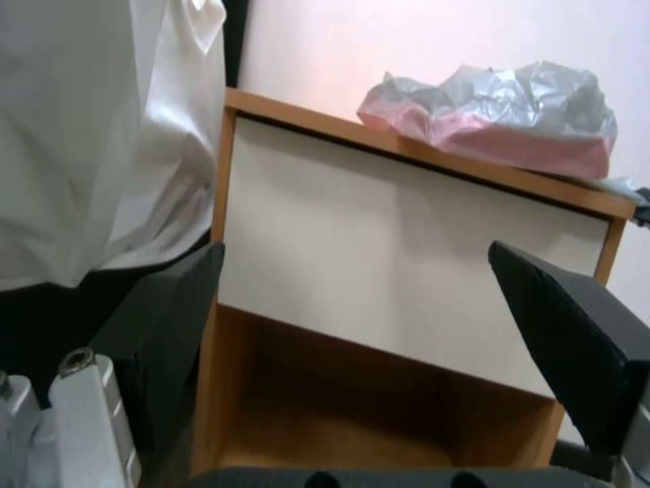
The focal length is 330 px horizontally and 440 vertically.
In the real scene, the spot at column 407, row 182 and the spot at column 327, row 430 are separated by 37.1 cm, point to point.
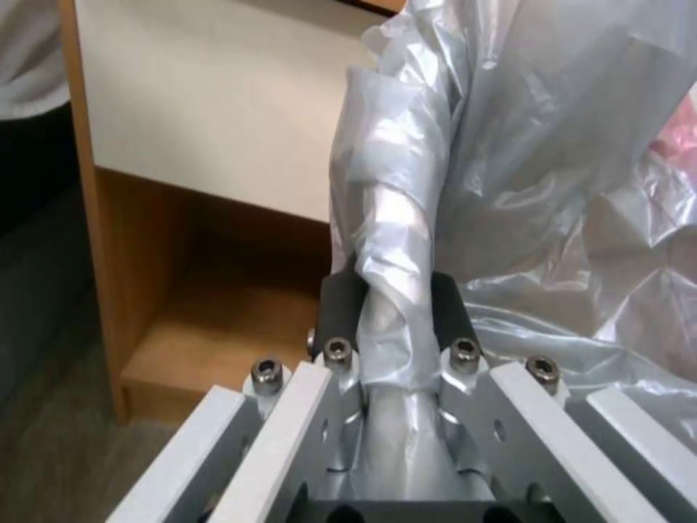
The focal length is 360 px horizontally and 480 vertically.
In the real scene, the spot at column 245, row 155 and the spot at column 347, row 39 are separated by 11.6 cm, point to point.
